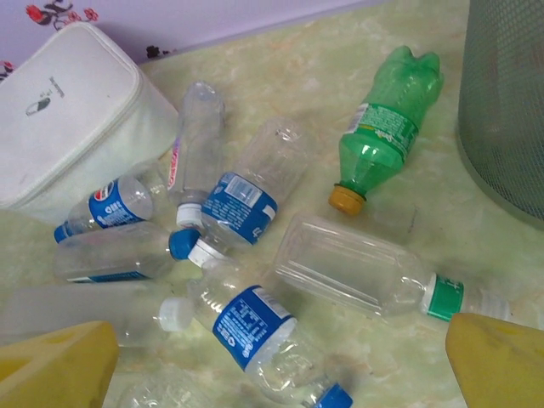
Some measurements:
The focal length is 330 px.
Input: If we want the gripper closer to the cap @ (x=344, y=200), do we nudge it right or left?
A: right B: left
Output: A
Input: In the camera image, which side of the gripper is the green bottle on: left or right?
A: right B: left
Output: A
